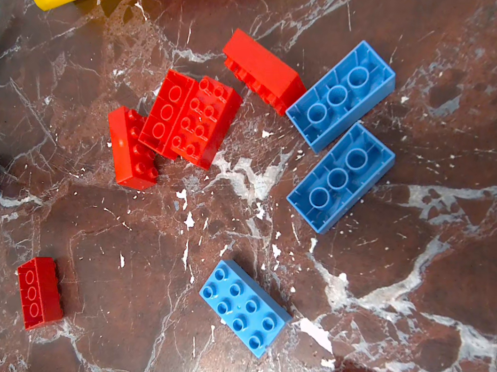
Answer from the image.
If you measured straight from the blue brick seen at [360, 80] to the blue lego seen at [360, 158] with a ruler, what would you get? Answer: about 5.1 cm
